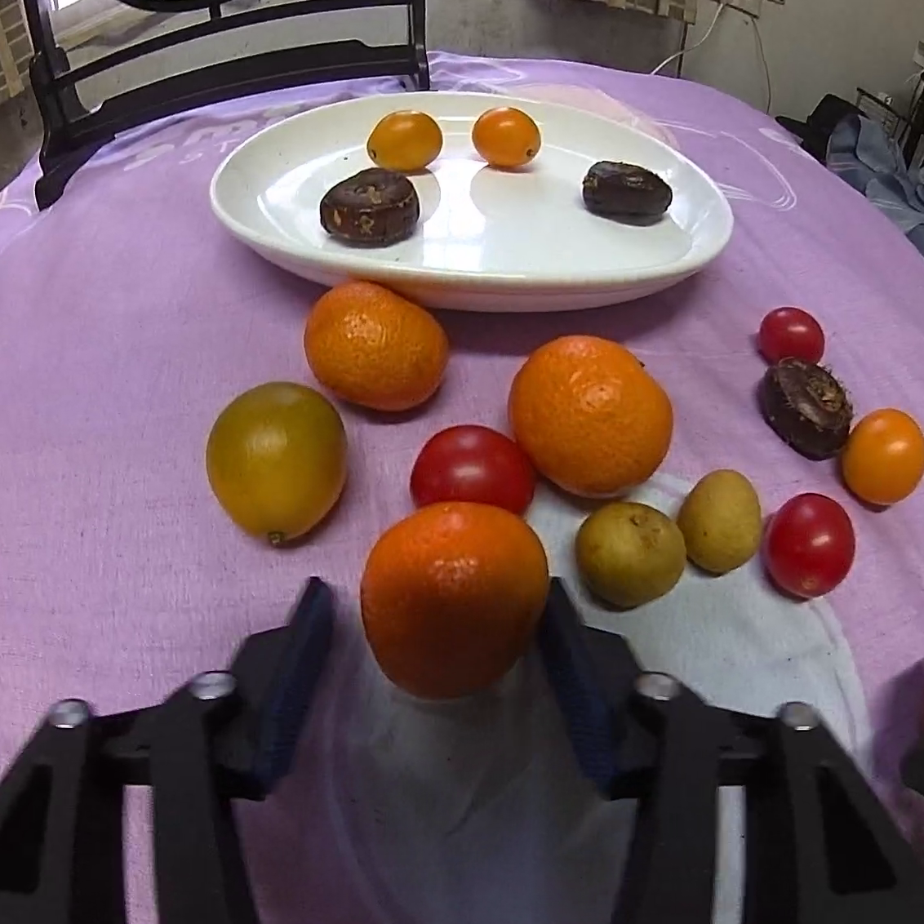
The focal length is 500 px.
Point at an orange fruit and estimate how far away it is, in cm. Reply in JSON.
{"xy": [456, 579], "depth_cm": 8.9}
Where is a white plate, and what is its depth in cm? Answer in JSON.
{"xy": [502, 241], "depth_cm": 20.4}
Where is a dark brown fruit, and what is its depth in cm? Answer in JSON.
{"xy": [806, 406], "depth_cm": 14.0}
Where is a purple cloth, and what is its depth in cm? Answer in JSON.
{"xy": [12, 473], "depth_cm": 14.2}
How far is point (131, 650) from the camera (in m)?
0.112
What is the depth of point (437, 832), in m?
0.091
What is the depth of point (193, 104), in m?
0.323
